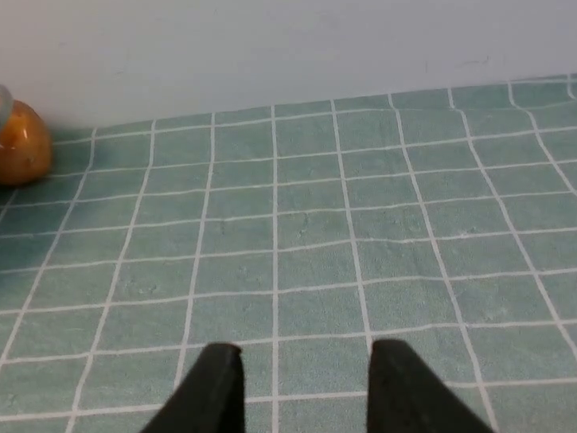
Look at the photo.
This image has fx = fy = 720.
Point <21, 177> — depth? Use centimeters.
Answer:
51.2 centimeters, roughly.
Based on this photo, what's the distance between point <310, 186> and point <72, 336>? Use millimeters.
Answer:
approx 182 millimeters
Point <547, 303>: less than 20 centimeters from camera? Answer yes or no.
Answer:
no
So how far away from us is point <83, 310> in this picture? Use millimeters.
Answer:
Looks like 391 millimeters.
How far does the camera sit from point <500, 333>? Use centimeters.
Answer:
It's roughly 32.8 centimeters from the lens.
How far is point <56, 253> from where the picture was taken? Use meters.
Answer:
Depth: 0.447 meters.
